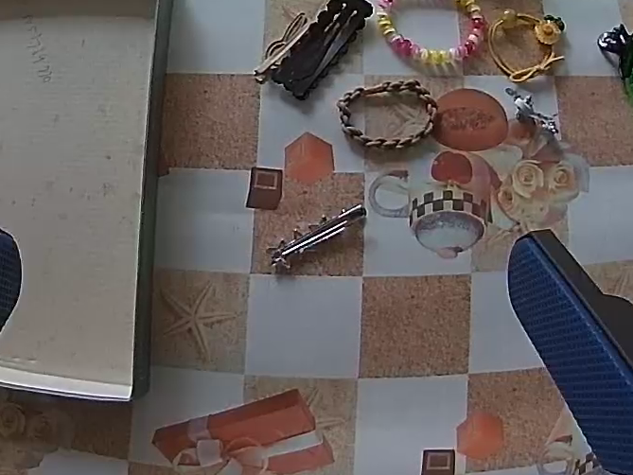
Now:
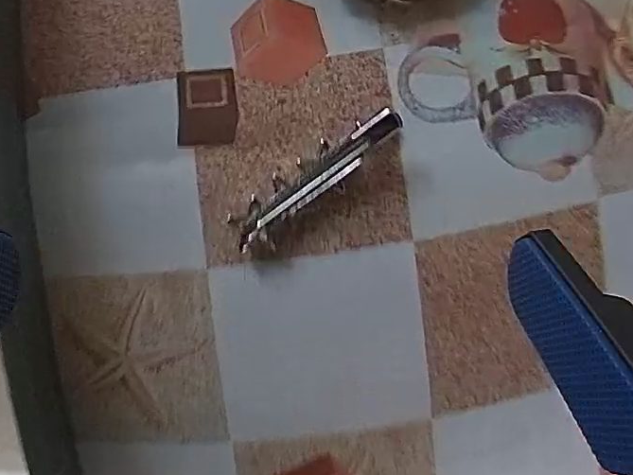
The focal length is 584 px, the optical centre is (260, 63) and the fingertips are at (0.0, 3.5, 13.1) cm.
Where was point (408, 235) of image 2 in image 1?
[360, 273]
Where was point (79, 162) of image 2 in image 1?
[187, 206]
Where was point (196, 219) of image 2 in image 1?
[249, 246]
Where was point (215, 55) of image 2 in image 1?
[274, 161]
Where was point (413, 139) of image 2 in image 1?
[371, 223]
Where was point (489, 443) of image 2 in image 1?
[389, 401]
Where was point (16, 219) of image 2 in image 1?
[148, 231]
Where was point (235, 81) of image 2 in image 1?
[282, 177]
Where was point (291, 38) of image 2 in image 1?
[316, 159]
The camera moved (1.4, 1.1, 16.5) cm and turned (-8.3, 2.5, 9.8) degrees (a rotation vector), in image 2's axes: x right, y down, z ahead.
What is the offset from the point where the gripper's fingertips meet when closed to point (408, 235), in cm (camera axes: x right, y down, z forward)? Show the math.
Same point in image 1: (360, 273)
Lens distortion: too large to triangulate
Estimated depth: about 17.4 cm
Right of the camera: about 4.6 cm
Down from the camera: about 5.4 cm
Offset = (right, down, depth) - fingertips = (4.6, 5.4, 17.4) - (0.0, 3.5, 13.1) = (4.6, 1.9, 4.3) cm
Between the fingers? no
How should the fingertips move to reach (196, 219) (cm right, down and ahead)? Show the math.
Same point in image 1: (249, 246)
Lens distortion: too large to triangulate
Estimated depth: about 18.3 cm
Right of the camera = (x - centre x) * depth / focal length = (196 - 260) * 18.3 / 584 = -2.0 cm
Down from the camera = (y - centre y) * depth / focal length = (219 - 63) * 18.3 / 584 = 4.9 cm
Offset = (right, down, depth) - fingertips = (-2.0, 4.9, 18.3) - (0.0, 3.5, 13.1) = (-2.0, 1.4, 5.2) cm
Between the fingers? no
